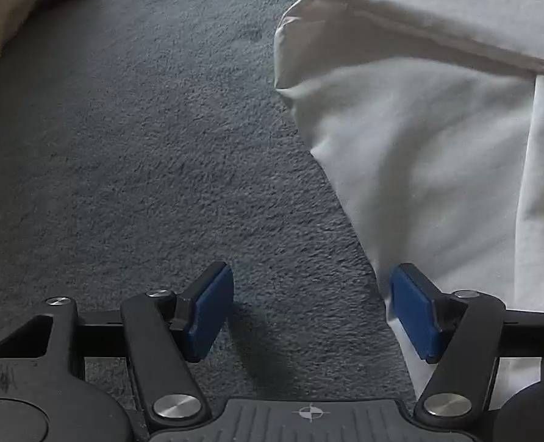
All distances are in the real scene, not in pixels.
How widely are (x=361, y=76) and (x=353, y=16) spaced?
0.037 m

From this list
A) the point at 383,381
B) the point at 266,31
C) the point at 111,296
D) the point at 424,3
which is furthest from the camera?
the point at 266,31

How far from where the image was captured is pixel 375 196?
0.169m

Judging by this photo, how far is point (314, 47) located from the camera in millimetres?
211

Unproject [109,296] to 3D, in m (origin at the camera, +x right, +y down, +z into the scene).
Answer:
(-0.069, 0.033, 0.185)

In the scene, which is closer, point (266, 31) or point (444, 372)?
point (444, 372)

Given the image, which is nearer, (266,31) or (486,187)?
(486,187)

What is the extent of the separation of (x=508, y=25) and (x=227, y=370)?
0.665 feet

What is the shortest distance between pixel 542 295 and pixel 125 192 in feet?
0.598

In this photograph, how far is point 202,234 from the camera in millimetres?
188

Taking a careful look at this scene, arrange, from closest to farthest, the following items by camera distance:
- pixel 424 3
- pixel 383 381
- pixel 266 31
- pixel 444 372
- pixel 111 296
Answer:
1. pixel 444 372
2. pixel 383 381
3. pixel 111 296
4. pixel 424 3
5. pixel 266 31

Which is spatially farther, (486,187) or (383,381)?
(486,187)

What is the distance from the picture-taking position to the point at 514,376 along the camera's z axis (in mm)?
119

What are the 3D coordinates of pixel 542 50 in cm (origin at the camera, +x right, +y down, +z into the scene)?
(12.5, -7.7, 17.5)

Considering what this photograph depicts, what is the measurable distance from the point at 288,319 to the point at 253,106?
0.109 metres

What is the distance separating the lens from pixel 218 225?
0.188 m

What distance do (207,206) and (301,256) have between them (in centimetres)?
5.0

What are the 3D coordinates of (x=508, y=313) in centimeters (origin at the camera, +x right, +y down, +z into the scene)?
(5.3, 2.2, 9.2)

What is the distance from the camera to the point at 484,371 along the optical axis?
0.230ft

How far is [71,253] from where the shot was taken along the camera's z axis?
0.203m

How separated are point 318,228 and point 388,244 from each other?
0.093 feet

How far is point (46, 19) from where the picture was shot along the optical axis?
0.364 metres

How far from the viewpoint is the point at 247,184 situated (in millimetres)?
195
